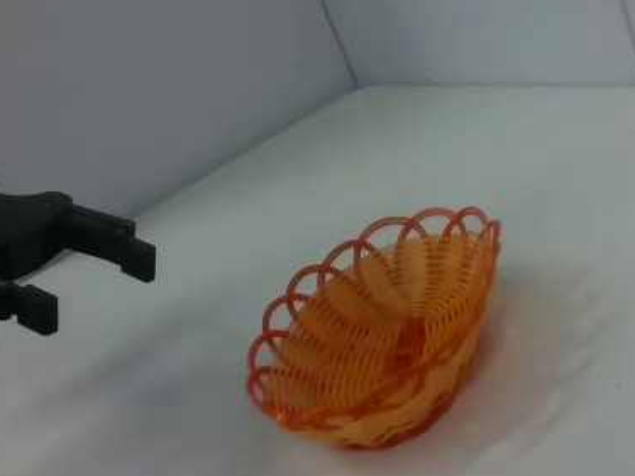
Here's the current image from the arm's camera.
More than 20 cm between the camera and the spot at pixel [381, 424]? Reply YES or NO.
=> YES
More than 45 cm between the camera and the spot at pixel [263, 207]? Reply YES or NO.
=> YES
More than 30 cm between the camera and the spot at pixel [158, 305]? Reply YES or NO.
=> YES
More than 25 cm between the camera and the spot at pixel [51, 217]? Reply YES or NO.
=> YES
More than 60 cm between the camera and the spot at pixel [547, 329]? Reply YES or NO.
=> NO
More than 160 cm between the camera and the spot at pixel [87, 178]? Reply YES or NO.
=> NO
